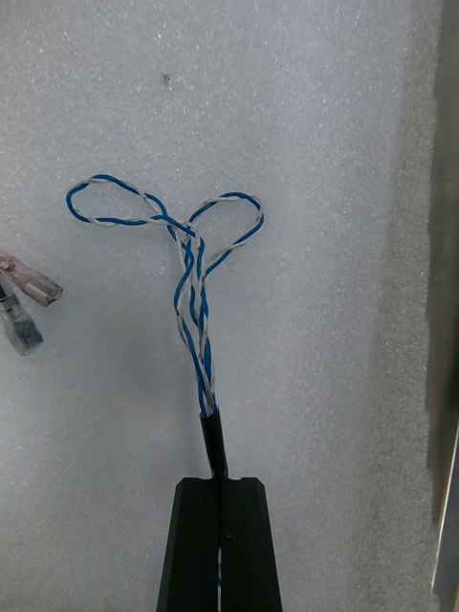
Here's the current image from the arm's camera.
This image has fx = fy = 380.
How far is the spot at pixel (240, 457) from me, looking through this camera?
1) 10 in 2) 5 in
2) 5 in
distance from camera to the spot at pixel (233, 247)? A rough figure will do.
4 in
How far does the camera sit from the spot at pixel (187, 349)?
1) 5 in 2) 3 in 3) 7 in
1) 5 in
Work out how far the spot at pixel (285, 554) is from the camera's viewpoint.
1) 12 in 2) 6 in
2) 6 in
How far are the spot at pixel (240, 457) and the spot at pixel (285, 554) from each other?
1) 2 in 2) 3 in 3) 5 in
1) 2 in
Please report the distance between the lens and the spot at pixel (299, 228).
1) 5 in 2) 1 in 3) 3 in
1) 5 in
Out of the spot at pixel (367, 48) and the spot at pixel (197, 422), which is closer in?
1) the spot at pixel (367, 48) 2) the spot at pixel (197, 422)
1) the spot at pixel (367, 48)
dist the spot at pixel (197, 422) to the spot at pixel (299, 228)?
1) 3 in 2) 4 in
1) 3 in
